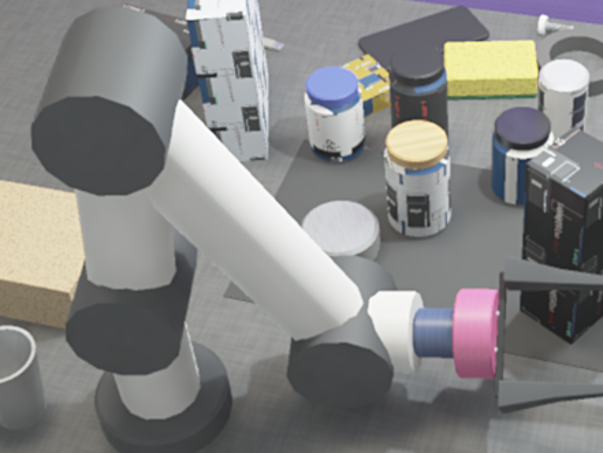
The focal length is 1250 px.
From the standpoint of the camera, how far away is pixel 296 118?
4.982ft

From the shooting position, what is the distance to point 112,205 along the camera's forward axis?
3.208 ft

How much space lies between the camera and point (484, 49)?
1.52 m

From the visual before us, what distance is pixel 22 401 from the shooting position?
1.19 m

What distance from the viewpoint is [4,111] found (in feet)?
5.18

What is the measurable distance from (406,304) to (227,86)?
39.2 centimetres

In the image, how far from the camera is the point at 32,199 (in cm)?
136.5

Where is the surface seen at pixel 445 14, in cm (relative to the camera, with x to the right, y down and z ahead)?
(18.8, -27.8, 162.8)

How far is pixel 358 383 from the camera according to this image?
1137 mm

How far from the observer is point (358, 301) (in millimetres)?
1129

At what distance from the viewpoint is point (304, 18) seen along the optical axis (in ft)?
5.46

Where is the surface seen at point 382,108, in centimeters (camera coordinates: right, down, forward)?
(9.8, -14.3, 151.2)

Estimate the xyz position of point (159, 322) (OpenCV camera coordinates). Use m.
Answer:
(-0.118, 0.080, 1.048)

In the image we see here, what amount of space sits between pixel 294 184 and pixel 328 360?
36.1 centimetres

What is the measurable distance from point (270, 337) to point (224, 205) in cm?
31.1
